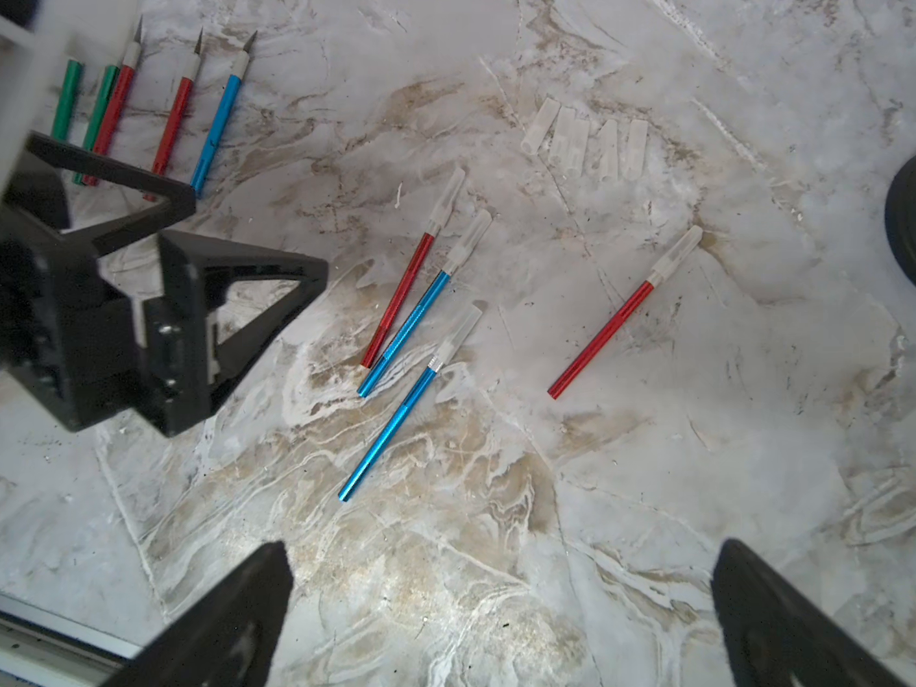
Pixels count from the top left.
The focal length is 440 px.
Could you work out how far sideways the hand must move to line up with the translucent white cap near x=687, y=243 (millimetres)?
right by 118

the depth at the translucent white cap near x=687, y=243 (millimetres)?
285

Q: lateral offset of the translucent whitish cap near x=462, y=251 from the end effector's fingertips. I need it in millimetres.
left by 30

